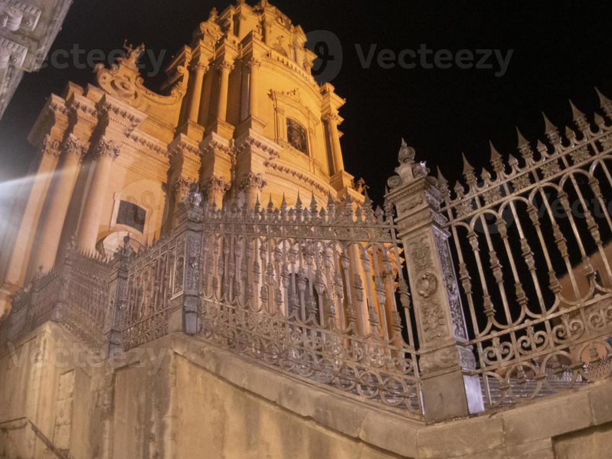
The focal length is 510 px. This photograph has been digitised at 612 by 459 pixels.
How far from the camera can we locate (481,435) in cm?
413

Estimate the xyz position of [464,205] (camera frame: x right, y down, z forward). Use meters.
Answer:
(1.68, -0.26, 5.38)

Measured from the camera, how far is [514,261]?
4.84 m

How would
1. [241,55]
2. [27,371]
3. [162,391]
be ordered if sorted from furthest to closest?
[241,55]
[27,371]
[162,391]

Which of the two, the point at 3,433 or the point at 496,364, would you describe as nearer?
the point at 496,364

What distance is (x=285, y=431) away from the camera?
521cm

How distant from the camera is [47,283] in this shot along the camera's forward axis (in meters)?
12.5

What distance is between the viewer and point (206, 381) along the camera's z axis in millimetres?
6074

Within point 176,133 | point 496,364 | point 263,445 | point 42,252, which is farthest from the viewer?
point 176,133

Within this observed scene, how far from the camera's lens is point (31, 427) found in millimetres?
9280

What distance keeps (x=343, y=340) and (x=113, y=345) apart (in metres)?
4.14

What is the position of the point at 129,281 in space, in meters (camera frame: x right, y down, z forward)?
(-3.04, 0.89, 8.74)

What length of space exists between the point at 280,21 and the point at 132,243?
74.8 ft

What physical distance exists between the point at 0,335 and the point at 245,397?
12497 mm

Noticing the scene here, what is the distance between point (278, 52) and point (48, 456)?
92.9ft

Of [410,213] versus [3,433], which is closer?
[410,213]

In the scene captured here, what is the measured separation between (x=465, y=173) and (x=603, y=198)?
1.30 metres

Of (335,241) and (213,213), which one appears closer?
(335,241)

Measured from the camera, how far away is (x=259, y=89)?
2937 centimetres

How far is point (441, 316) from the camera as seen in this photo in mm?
4919

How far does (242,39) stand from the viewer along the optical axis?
1259 inches

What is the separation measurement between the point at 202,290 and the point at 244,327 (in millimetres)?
981

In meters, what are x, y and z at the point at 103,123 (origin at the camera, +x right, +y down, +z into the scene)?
(-9.13, -4.78, 22.87)
